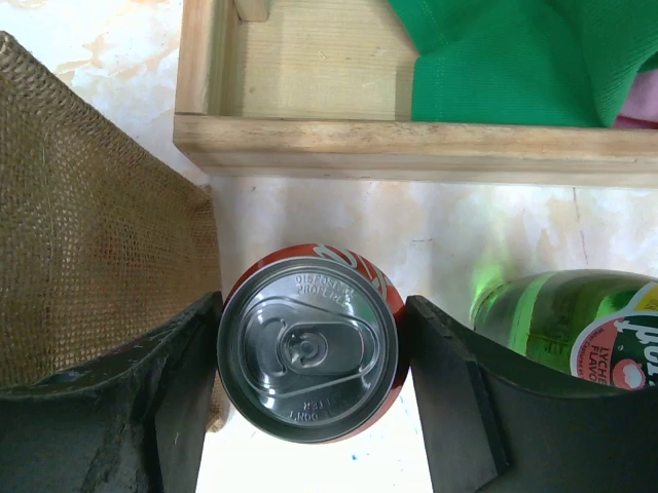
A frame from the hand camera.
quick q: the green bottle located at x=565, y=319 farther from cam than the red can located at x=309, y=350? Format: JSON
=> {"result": true}
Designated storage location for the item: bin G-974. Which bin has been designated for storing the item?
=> Bin G-974
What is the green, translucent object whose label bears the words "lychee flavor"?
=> It is a bottle, apparently of a lychee-flavored drink.
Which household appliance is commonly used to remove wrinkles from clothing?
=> A clothes iron
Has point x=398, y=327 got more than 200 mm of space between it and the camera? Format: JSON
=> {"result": false}
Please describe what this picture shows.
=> A gripper with dark jaws is positioned around a drink can on a marbled surface, with a green bottle, a brown woven fabric item and a wooden tray holding green and pink cloth nearby.
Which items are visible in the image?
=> A drink can, a green bottle, a wooden tray, green and pink fabric, a brown woven fabric item and dark gripper jaws are visible.
